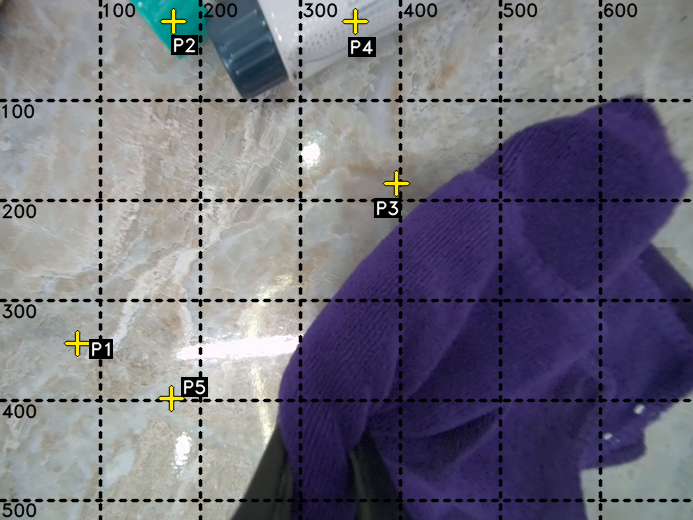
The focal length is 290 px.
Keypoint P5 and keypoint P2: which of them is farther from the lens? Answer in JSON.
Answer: {"answer": "keypoint P5"}
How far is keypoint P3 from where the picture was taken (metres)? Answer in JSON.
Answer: {"answer_m": 0.13}
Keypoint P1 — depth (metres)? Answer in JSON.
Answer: {"answer_m": 0.15}
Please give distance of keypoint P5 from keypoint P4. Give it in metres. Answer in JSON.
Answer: {"answer_m": 0.19}
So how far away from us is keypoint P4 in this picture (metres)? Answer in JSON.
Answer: {"answer_m": 0.10}
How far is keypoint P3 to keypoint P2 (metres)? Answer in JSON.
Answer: {"answer_m": 0.10}
